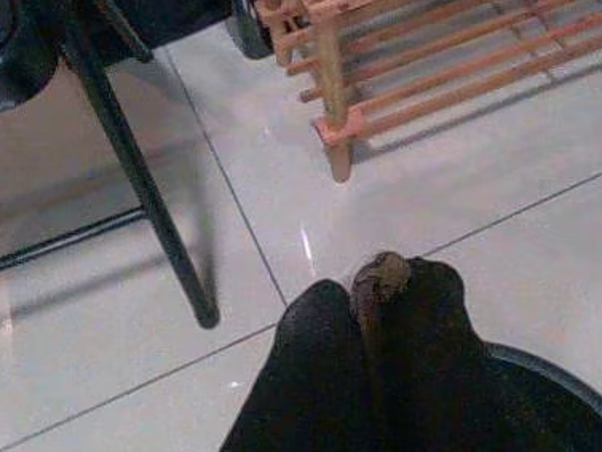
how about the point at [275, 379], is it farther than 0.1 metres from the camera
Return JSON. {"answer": false}
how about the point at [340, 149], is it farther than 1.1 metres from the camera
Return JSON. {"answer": false}
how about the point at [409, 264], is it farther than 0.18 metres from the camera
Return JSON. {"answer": false}
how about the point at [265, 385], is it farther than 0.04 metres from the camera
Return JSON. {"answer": true}
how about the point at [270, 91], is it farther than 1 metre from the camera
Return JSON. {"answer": false}
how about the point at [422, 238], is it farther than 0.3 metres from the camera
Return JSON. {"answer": true}
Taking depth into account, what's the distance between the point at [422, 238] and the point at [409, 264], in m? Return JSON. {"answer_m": 0.630}
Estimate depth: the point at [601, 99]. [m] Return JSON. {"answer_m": 0.764}
